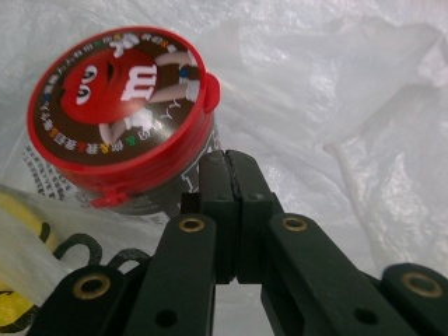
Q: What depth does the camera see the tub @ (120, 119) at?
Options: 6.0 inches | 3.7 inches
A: 3.7 inches
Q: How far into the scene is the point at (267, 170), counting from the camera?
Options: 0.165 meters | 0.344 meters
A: 0.165 meters
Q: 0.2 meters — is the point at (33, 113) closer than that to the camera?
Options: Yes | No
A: Yes
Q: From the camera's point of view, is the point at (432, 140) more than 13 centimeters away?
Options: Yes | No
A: Yes
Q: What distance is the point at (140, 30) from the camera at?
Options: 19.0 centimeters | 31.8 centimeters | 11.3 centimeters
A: 11.3 centimeters
